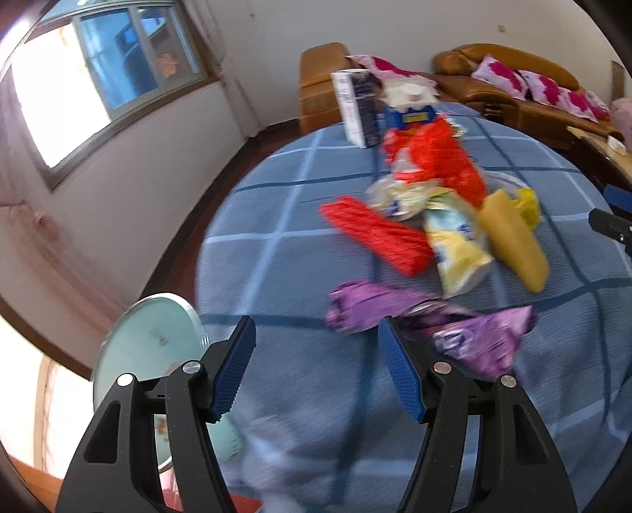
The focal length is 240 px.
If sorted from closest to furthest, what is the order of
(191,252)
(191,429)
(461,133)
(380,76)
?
1. (191,429)
2. (461,133)
3. (380,76)
4. (191,252)

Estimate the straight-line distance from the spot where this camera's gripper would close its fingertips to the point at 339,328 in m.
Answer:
0.04

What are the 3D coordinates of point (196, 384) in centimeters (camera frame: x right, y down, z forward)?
(-3.9, 4.1, 6.5)

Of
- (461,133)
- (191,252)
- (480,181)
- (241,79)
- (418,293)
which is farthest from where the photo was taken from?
(241,79)

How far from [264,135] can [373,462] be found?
2779 mm

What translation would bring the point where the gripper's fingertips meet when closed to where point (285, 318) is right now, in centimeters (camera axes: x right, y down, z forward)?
(-2.4, 1.1, 5.5)

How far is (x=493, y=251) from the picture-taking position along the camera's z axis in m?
0.17

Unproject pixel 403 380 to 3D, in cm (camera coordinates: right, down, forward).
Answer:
(3.2, 4.5, 7.9)

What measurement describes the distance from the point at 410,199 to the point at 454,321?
0.354ft

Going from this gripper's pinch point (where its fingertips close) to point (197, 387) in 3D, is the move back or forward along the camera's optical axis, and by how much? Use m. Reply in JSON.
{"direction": "back", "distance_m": 0.065}

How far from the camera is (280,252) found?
240 mm

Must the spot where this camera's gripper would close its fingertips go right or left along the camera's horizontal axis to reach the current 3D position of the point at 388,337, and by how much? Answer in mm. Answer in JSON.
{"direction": "right", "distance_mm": 32}

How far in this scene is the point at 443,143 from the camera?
168 millimetres

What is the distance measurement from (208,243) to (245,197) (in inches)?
3.52

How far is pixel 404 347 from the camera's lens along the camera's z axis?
0.281 ft

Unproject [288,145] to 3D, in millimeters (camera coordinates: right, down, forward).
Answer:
(-52, -216, 424)

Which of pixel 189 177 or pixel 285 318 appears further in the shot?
pixel 189 177

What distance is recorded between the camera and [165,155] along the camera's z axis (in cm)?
126.5

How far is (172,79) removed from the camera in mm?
1256

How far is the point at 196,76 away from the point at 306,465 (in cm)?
250.4

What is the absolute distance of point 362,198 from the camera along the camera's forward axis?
0.27 meters

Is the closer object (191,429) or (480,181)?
(191,429)

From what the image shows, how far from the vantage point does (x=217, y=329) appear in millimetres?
191

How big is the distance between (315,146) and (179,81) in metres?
1.91

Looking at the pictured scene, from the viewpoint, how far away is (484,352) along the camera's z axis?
0.328ft

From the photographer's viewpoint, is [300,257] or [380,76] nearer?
[300,257]

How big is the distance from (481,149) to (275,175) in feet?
1.09
